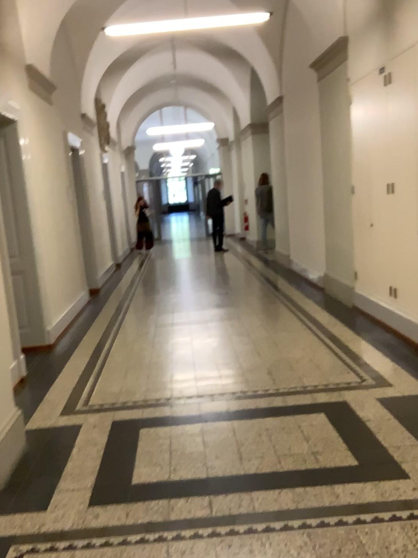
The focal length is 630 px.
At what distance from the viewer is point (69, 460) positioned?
3.60 m

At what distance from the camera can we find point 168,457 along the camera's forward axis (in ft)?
11.6

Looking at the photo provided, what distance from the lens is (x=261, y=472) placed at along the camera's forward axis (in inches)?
129

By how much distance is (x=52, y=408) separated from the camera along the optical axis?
4536 millimetres

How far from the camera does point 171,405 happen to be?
4.45 meters

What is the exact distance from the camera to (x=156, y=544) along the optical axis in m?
2.64

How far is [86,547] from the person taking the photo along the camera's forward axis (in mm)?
2657

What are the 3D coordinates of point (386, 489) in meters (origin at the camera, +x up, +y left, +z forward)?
(-1.01, -0.85, 2.98)

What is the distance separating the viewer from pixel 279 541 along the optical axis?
260cm

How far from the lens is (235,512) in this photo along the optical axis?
286 centimetres

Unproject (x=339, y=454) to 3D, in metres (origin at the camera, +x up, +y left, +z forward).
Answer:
(-0.96, -0.72, 3.42)
